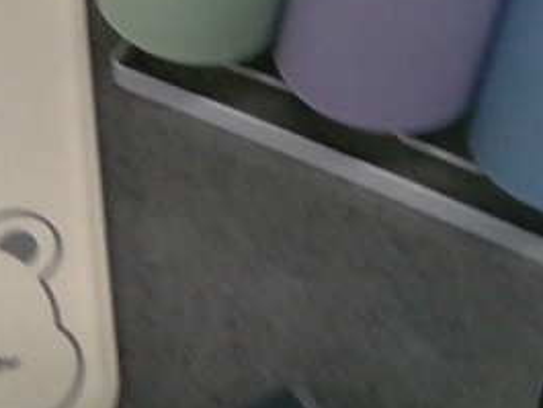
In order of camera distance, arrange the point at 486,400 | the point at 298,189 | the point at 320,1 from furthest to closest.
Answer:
1. the point at 298,189
2. the point at 486,400
3. the point at 320,1

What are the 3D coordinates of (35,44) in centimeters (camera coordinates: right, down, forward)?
(-11.4, -7.8, 38.4)

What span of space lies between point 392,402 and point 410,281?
5.4 cm

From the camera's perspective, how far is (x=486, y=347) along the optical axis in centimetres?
34.1

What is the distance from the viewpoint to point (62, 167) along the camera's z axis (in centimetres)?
34.8

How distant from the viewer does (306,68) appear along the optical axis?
12.13 inches

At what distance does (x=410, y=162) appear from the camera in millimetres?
375

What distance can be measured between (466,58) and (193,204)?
125mm

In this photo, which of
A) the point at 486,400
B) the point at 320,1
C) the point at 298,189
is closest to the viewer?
the point at 320,1

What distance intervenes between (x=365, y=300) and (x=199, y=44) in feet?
0.404

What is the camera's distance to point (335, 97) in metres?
0.307

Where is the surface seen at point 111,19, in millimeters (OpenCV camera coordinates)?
(-63, -73, 318)

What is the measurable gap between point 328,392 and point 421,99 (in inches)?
4.49

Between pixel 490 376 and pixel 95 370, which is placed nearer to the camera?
pixel 95 370

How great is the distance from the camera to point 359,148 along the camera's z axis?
0.375 m

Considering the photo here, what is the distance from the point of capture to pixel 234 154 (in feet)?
1.217

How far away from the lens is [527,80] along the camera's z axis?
0.285 m

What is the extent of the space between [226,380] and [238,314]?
0.028 metres

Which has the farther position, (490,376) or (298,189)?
(298,189)

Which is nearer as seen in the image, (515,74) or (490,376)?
(515,74)

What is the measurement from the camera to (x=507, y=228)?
36.4 centimetres

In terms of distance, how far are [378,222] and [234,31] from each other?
108 millimetres

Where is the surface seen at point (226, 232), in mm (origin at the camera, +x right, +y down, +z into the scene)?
(-20, 12, 348)
